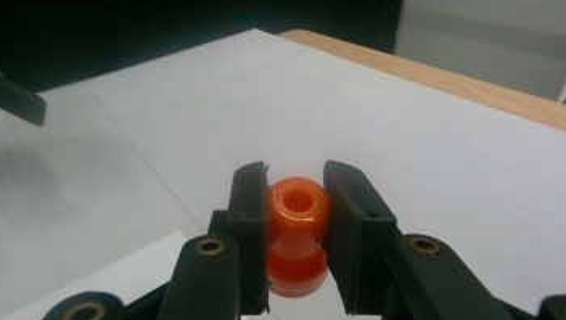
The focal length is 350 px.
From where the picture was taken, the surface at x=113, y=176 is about 29.4cm away.
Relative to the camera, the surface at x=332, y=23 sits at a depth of 110.0cm.
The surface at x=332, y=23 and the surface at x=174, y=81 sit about 78.3cm from each other.
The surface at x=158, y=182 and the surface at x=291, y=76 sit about 23.1cm from each other.
